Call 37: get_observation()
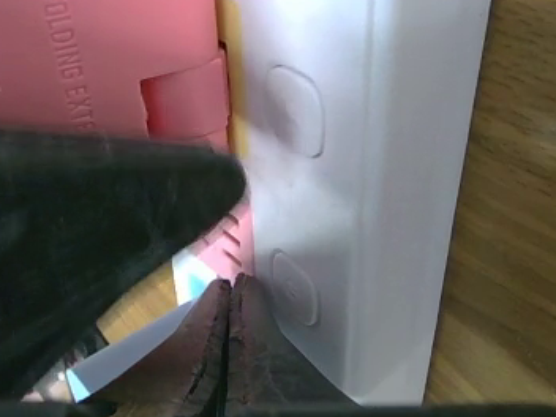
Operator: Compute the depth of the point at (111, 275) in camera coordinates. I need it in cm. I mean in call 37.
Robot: 10.0 cm from the camera.
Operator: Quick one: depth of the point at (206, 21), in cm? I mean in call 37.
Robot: The point at (206, 21) sits about 11.1 cm away.
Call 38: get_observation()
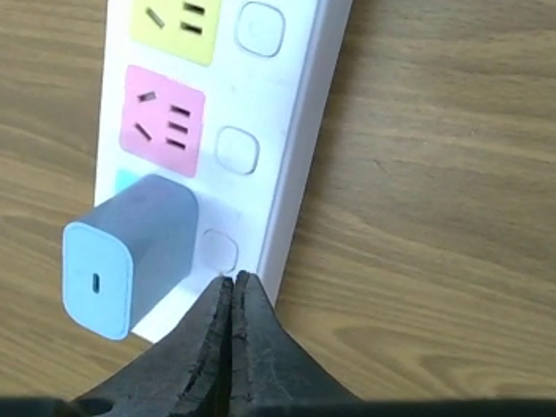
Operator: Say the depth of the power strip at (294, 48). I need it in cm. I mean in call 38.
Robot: 18.9 cm.
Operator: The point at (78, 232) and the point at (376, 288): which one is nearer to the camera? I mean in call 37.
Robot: I'd say the point at (78, 232).
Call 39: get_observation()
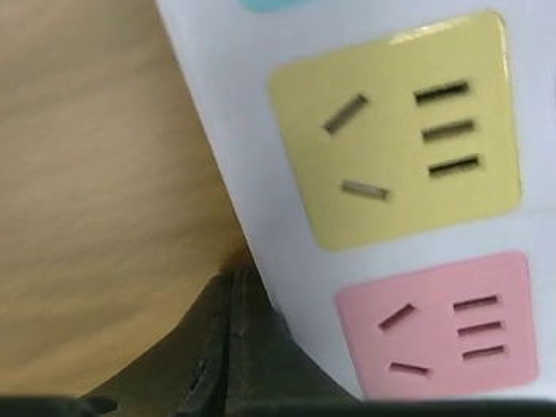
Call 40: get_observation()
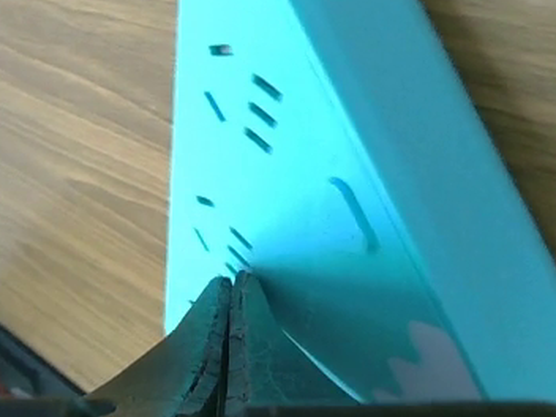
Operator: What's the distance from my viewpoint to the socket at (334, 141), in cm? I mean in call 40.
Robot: Roughly 10.8 cm.
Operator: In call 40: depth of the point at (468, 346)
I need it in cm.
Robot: The point at (468, 346) sits about 10.7 cm away.
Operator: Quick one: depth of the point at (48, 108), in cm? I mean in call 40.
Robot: Maybe 24.1 cm.
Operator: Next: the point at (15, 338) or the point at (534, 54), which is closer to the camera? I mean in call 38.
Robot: The closer one is the point at (534, 54).
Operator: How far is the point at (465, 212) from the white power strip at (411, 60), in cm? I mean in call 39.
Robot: Approximately 3.0 cm.
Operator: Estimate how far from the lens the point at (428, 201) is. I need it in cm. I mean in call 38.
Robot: Estimated at 22.1 cm.
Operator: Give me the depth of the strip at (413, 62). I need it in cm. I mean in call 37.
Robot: About 9.5 cm.
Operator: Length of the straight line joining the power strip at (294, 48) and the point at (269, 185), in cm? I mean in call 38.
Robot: Around 4.7 cm.
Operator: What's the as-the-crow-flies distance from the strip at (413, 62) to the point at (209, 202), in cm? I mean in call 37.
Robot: Estimated: 3.9 cm.
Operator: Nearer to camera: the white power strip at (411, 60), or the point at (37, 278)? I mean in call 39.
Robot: The white power strip at (411, 60) is closest.
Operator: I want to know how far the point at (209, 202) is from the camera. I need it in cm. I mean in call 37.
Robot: It's 10.2 cm away.
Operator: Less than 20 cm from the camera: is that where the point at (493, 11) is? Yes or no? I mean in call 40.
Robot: yes
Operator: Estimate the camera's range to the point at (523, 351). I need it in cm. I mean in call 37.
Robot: The point at (523, 351) sits about 13.0 cm away.
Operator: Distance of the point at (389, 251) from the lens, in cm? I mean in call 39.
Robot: Somewhere near 11.6 cm.
